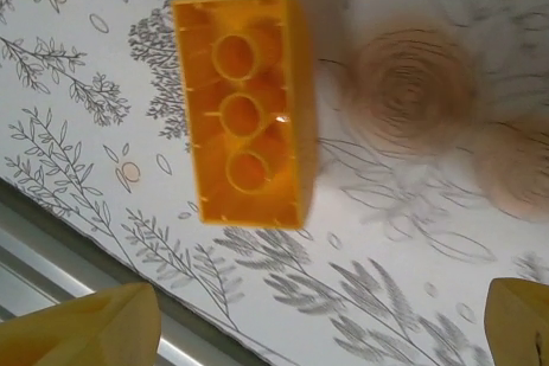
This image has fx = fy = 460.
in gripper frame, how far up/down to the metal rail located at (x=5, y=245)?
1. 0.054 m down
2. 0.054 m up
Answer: 1
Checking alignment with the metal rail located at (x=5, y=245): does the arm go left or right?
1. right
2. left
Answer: 2
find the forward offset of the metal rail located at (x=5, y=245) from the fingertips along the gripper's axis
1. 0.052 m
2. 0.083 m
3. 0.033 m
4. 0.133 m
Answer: 2
